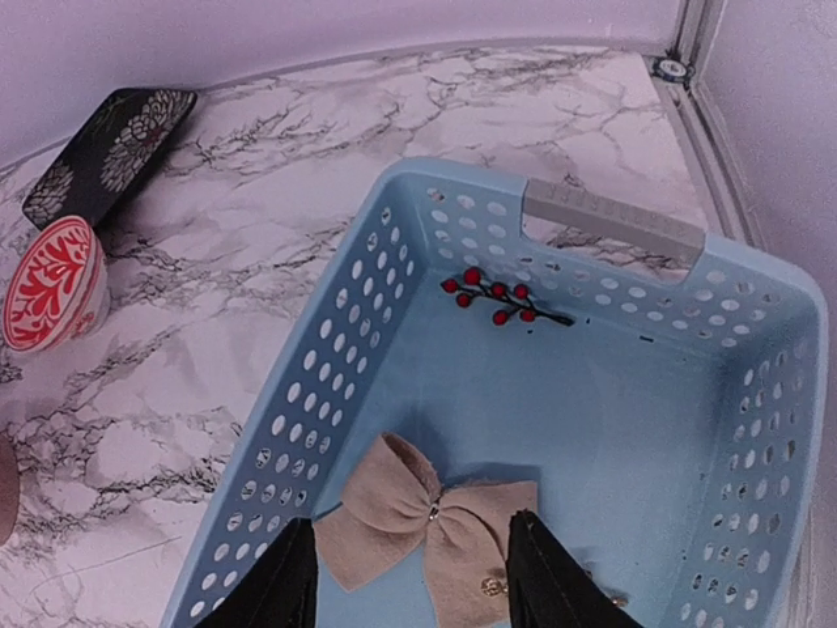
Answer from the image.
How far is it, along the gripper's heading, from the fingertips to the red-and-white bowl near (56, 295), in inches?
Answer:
about 8.7 in
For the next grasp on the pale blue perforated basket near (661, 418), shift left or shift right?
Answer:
right
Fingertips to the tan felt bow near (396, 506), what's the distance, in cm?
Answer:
about 11.3 cm
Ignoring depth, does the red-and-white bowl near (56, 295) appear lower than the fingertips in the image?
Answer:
no
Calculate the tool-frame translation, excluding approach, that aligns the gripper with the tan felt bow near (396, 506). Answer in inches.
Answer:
0.2 in left / 3.2 in down
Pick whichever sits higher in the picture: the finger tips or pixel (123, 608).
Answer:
the finger tips
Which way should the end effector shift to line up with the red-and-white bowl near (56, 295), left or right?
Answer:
left
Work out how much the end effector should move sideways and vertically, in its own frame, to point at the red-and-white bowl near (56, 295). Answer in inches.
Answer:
11.8 in left / 1.3 in down
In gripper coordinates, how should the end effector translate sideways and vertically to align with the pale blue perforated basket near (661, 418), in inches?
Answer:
5.2 in right / 2.1 in down
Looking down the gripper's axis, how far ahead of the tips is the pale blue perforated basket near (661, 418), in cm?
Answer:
about 9.8 cm
